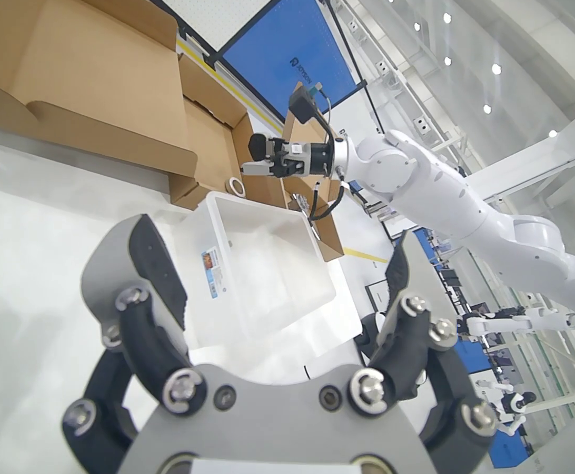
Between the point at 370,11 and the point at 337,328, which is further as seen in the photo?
the point at 370,11

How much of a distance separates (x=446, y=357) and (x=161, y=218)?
376mm

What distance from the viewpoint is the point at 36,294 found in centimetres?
21.2

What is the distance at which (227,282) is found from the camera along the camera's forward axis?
1.063 ft

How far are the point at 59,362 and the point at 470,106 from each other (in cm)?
679.4

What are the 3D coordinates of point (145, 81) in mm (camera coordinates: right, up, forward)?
(-226, 247, 364)

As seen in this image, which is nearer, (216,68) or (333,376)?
(333,376)

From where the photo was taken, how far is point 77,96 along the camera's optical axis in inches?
10.75

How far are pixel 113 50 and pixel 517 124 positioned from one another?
20.550 ft

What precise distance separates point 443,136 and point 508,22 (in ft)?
7.120

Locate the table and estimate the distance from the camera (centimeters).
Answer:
(15, 239), 21.1 centimeters

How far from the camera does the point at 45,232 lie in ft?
0.768

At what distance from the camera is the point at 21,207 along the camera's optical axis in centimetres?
22.3

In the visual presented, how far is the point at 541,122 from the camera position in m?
3.986

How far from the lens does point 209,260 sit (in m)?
0.351

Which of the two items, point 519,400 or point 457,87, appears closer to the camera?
point 519,400

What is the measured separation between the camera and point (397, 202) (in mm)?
442

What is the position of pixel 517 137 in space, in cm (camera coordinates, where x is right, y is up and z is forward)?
(425.0, 183.4, 449.0)
